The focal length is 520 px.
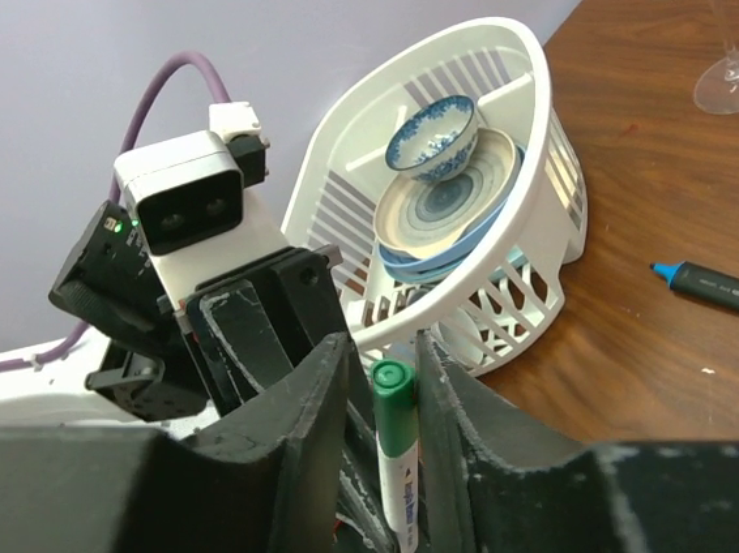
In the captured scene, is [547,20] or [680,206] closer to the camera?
[680,206]

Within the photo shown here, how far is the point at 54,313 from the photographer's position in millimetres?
671

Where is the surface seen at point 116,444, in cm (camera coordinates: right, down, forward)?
(-1.7, 1.1, 3.4)

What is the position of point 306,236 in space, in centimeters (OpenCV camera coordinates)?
(-7.6, -4.8, 62.4)

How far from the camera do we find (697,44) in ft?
1.767

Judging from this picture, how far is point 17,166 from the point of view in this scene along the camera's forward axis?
23.06 inches

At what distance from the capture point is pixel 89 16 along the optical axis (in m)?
0.551

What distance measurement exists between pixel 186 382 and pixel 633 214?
0.423 m

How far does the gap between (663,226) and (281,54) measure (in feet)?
1.563

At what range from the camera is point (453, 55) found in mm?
606

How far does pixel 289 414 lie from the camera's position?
0.284ft

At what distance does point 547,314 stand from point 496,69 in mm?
297

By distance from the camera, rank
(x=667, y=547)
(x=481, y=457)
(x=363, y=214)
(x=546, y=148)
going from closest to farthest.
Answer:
(x=667, y=547) < (x=481, y=457) < (x=546, y=148) < (x=363, y=214)

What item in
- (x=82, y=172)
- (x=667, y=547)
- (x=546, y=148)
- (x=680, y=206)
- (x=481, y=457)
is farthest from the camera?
(x=82, y=172)

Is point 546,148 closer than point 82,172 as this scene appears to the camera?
Yes

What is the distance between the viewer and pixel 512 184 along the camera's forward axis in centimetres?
51.1

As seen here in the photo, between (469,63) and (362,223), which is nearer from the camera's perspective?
(469,63)

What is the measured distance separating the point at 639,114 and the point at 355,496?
0.530 m

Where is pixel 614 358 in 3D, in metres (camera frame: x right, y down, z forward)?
(0.208, 0.069, 0.428)

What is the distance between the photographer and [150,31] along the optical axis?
0.578 meters

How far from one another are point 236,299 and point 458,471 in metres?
0.157

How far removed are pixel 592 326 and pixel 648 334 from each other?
0.049m

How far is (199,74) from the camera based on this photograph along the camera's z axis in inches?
24.07
